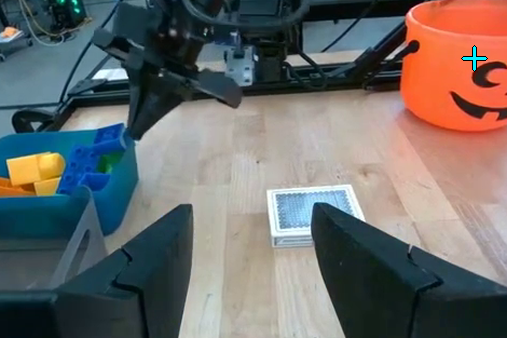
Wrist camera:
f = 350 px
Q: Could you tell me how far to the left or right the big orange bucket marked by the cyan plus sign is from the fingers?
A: 27.5 cm to the right.
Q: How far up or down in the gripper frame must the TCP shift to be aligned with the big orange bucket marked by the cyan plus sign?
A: 2.3 cm up.
